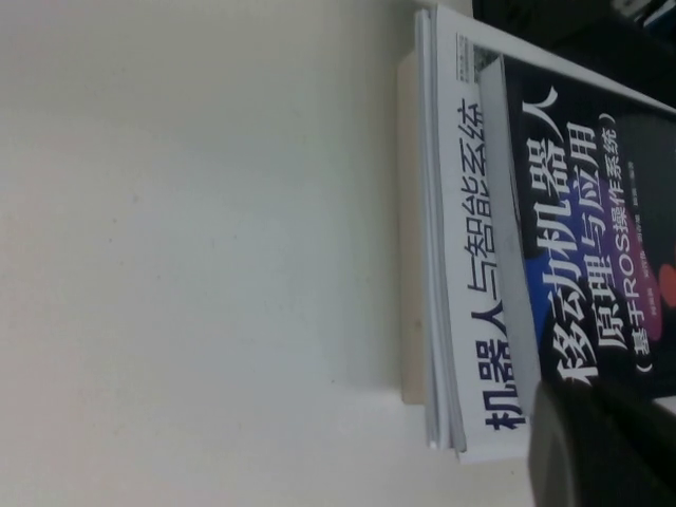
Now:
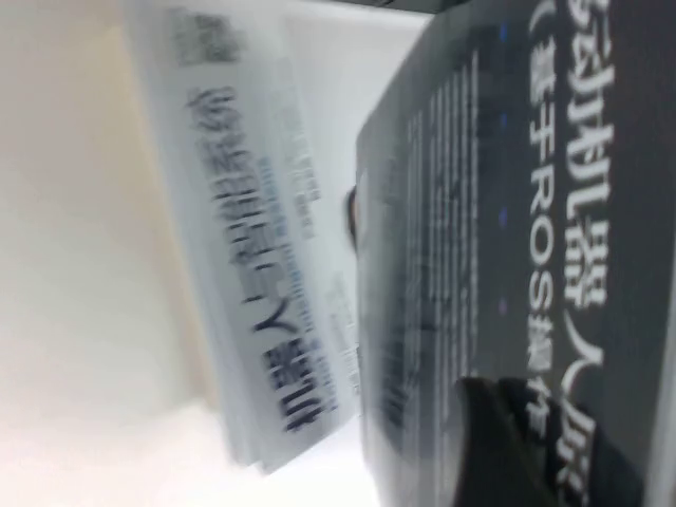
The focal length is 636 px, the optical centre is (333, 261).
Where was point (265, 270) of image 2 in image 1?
[489, 268]
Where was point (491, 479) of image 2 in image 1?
on the gripper
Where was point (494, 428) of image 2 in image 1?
on the gripper
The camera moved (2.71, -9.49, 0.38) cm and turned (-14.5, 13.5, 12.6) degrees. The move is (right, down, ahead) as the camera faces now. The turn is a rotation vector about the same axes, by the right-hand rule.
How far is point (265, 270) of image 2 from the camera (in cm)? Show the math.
Match in image 1: (489, 268)
Lens distortion: small
Without the rotation = (489, 268) rotated by (14.5, -13.5, -12.6) degrees = (319, 88)
Parallax in y = 88 - 270 = -182 px
Pixels from centre = 88 - 261 = -173 px
Depth = (focal length * move down - pixels from centre * move ahead) / parallax = (636 * (-9.49) - (-173) * 0.38) / (-182) = (-6035.64 - (-65.74)) / (-182) = -5969.9 / (-182) = 32.8 cm
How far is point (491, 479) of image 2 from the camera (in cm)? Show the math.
Match in image 1: it moves with the camera, so can't triangulate
Estimated depth ~ 7.8 cm
